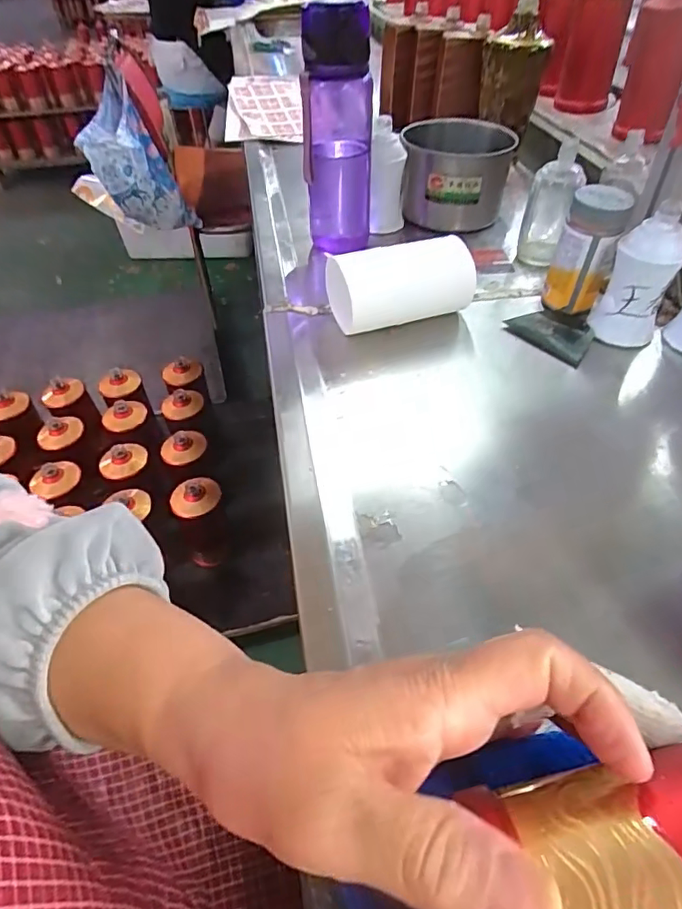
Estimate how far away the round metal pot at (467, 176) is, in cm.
66.2
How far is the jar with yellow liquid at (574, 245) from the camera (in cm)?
50.3
